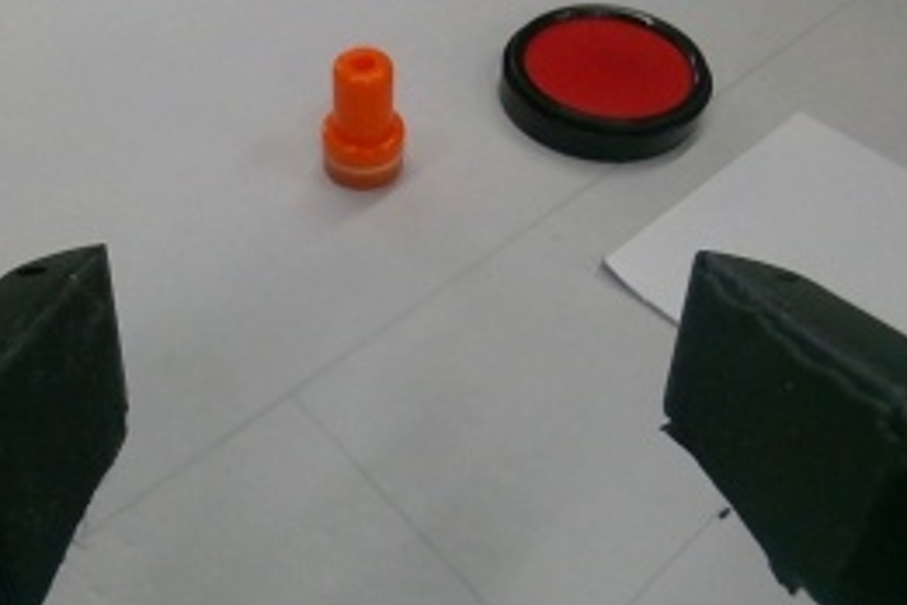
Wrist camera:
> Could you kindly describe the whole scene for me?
Two dark gripper jaws come in from the left and right edges over a pale surface marked with thin lines. Towards the back are a small upright orange object and a round black item with a red top. A sheet of white paper lies on the right, partly hidden by the right jaw.
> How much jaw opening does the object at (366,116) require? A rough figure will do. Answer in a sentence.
Measured across, the object at (366,116) comes to 2 cm.
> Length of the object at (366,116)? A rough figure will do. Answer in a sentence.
At its longest, the object at (366,116) measures roughly 4 cm.
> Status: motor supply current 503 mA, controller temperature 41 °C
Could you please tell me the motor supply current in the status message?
The motor supply current is 503 mA.
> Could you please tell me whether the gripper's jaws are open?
Yes, they are open.
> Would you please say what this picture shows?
A dark gripper is held open over a pale surface with a small orange object, a round black-rimmed item with a red top, and a piece of white paper.
